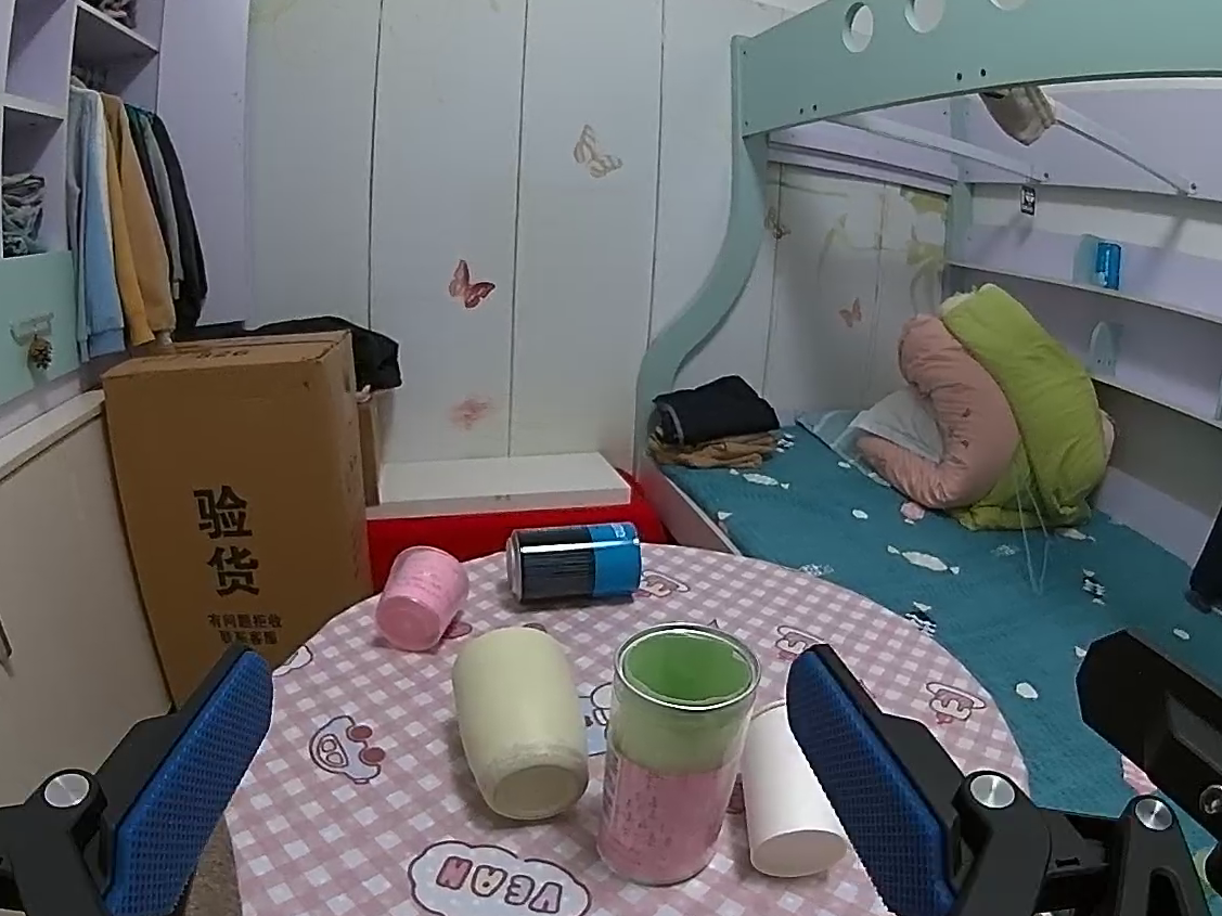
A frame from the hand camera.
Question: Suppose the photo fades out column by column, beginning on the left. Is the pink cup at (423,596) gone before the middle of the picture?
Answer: Yes

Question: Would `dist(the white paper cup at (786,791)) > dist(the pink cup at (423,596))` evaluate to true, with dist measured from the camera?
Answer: No

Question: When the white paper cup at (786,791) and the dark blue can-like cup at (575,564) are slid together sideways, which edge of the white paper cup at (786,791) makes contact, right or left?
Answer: Left

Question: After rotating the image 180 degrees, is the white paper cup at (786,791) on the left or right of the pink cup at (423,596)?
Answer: Left

